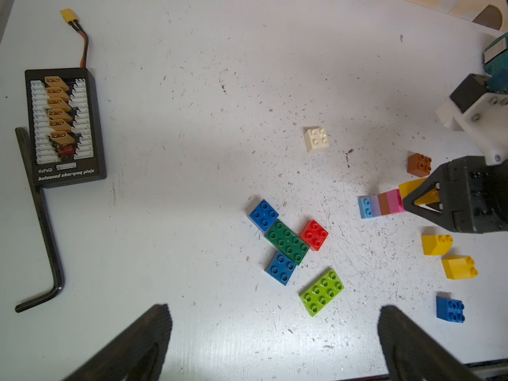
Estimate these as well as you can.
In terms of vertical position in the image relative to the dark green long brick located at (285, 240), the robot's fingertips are further down.
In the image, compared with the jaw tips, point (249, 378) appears lower.
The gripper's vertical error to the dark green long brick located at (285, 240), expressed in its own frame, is 109 mm down.
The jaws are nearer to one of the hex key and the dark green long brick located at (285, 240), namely the dark green long brick.
